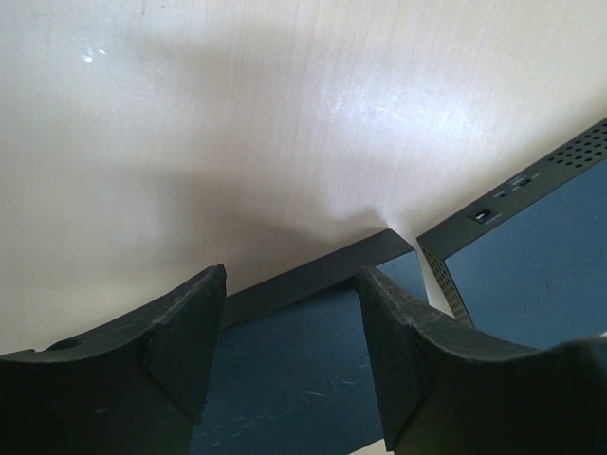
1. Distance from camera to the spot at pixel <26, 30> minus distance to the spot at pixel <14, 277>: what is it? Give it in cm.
-2.6 cm
